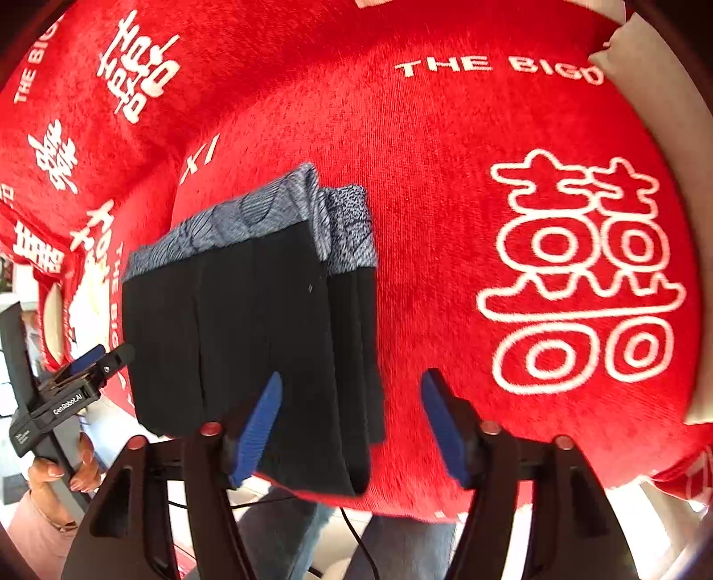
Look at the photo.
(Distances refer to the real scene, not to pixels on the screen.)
the spot at (344,494) distance from the spot at (375,313): 11.1 centimeters
distance between the spot at (290,392) and the spot at (293,128): 26.1 centimeters
the spot at (141,180) or the spot at (375,313) farther away: The spot at (141,180)
the spot at (290,392) distance from viewpoint: 14.5 centimeters
